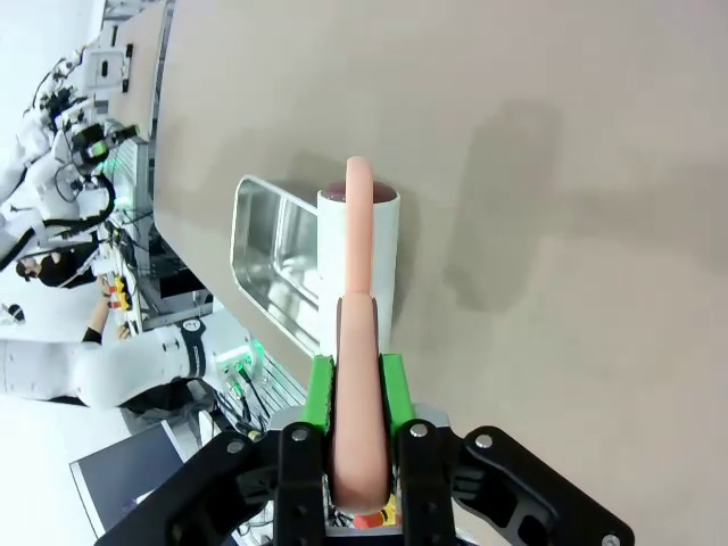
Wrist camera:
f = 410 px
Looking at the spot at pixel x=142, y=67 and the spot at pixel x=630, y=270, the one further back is the spot at pixel x=142, y=67.
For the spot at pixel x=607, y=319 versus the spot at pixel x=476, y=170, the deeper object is the spot at pixel x=476, y=170.
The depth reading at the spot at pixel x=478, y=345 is 0.299 m.
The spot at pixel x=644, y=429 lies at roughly 0.211 m from the camera.
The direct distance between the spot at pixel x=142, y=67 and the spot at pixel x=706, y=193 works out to 2.058 m.
